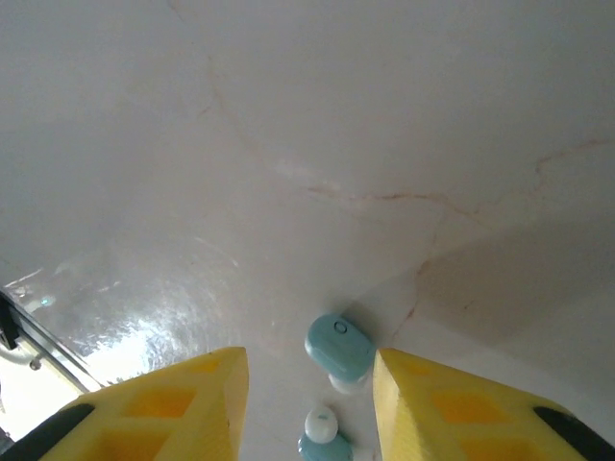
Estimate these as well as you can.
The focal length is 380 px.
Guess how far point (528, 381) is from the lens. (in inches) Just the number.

3.6

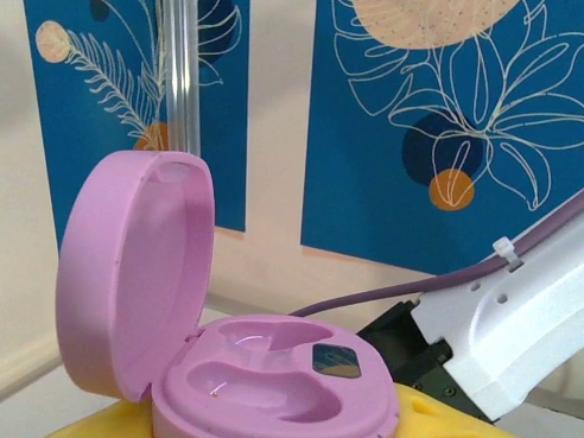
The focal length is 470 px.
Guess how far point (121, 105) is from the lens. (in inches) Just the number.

28.3

